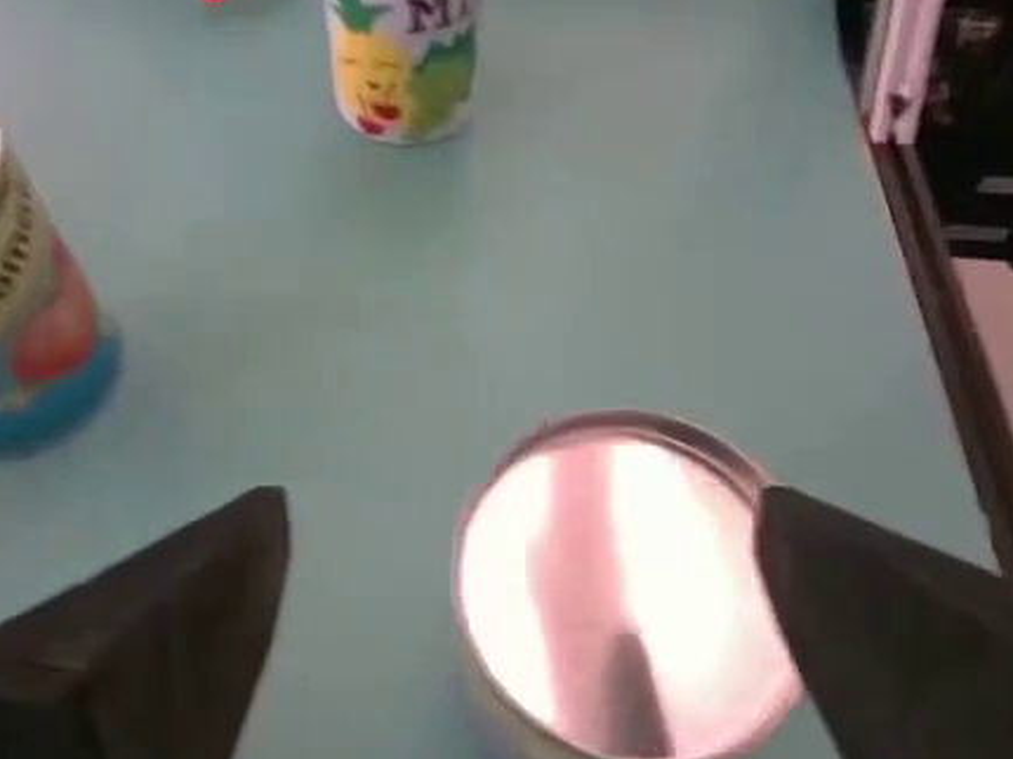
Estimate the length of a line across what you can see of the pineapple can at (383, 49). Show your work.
True span ≈ 5.8 cm
Opposite edges: (330, 49), (477, 49)
Apparent span = 477 − 330 = 147 px
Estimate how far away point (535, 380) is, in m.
0.27
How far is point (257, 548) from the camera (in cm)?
9.2
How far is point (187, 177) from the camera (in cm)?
31.0
